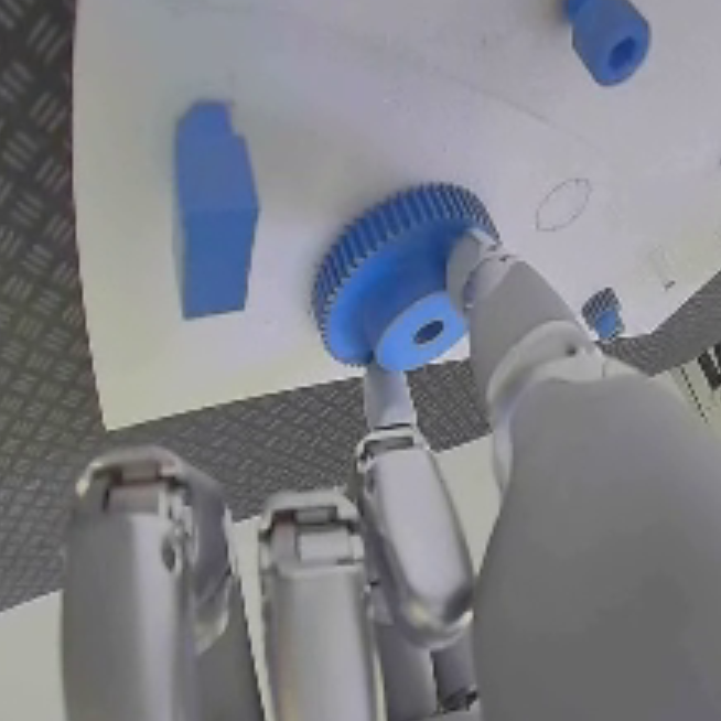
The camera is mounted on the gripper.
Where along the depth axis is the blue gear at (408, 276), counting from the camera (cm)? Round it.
13

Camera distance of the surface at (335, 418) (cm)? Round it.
23

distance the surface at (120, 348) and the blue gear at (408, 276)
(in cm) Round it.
8

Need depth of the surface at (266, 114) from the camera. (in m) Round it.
0.09

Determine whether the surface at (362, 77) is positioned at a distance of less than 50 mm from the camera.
no

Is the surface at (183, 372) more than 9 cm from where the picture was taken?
yes

